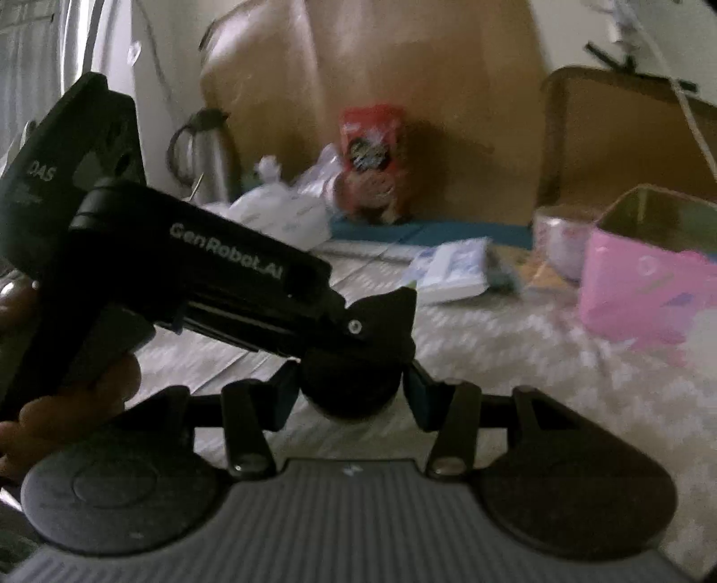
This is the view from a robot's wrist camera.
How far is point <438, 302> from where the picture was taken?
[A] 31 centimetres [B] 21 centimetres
[B]
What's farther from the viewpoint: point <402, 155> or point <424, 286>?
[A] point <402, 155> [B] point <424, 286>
[A]
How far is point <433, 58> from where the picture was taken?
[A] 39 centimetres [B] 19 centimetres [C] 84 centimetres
[A]
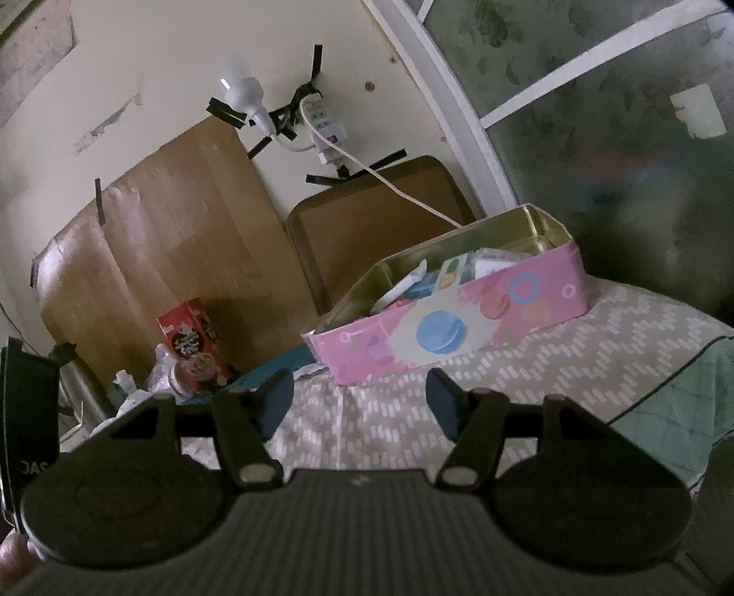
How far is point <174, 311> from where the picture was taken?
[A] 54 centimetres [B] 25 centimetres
[A]
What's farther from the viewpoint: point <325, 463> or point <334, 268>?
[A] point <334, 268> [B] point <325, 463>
[A]
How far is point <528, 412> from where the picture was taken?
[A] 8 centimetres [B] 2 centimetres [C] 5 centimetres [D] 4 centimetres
[A]
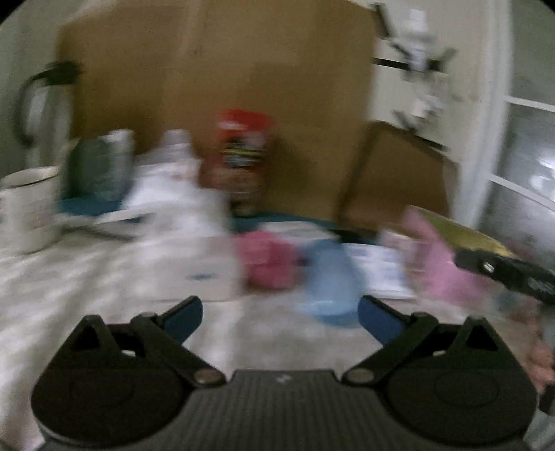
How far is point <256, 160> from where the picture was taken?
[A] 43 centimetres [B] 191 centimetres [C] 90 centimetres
[A]
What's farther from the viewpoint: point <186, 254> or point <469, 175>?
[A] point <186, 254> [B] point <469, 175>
[B]
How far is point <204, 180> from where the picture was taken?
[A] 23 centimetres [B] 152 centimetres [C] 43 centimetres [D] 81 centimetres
[C]
